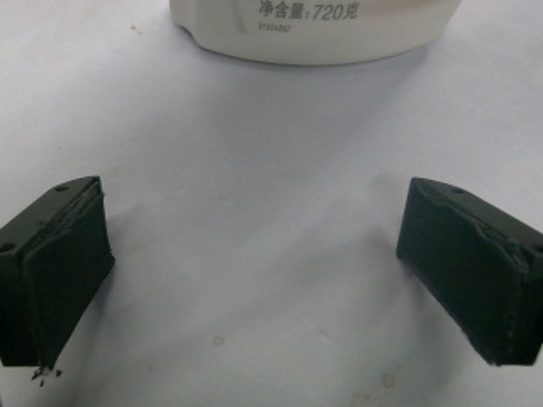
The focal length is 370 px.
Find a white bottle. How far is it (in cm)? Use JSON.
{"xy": [277, 31], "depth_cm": 11.4}
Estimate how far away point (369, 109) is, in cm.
12.4
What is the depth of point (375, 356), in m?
0.09
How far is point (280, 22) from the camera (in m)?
0.11
